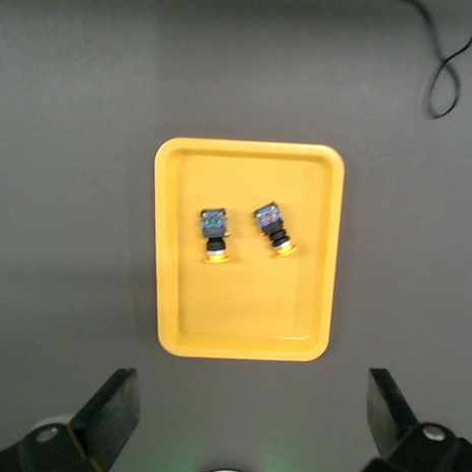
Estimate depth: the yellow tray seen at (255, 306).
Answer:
I'd estimate 63.3 centimeters.
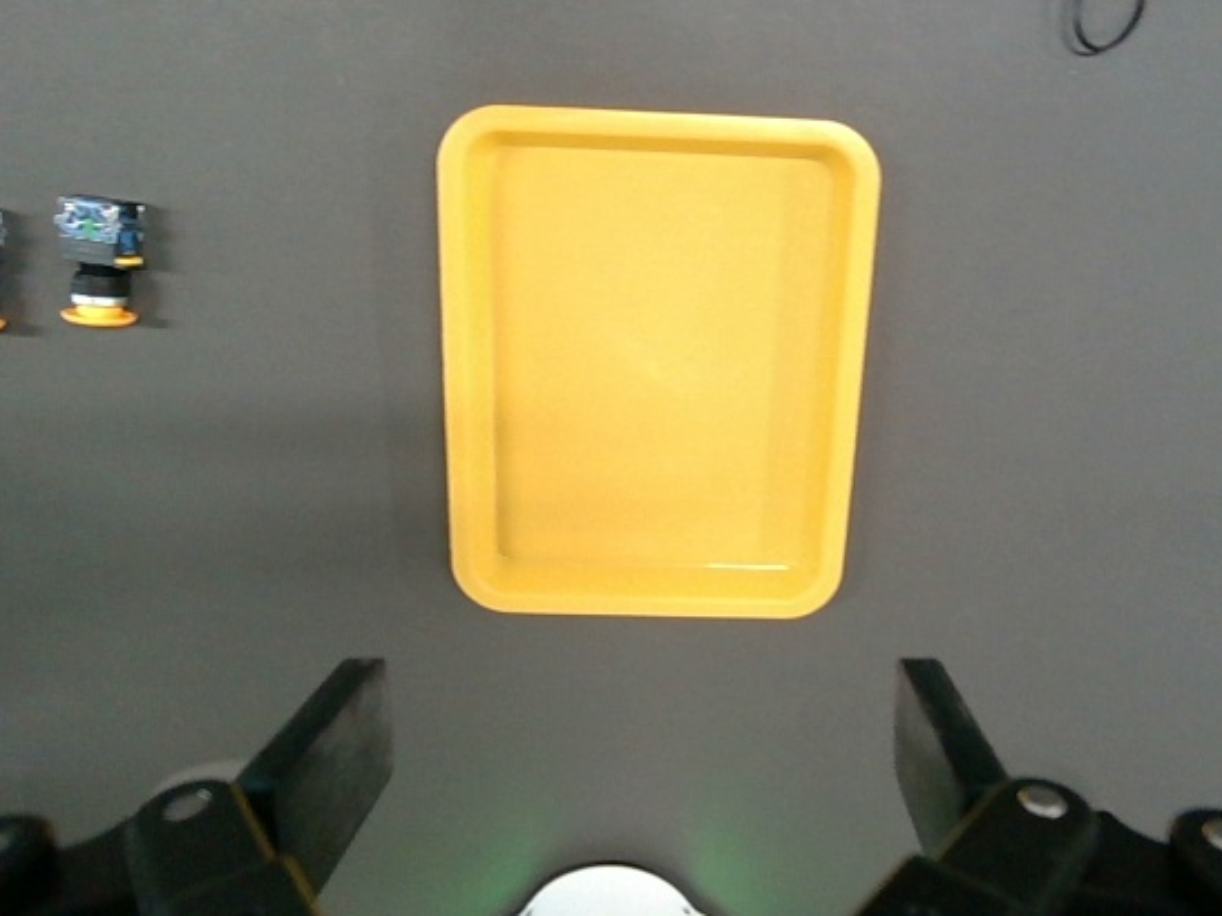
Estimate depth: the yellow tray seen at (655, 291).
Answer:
I'd estimate 56.7 centimeters.
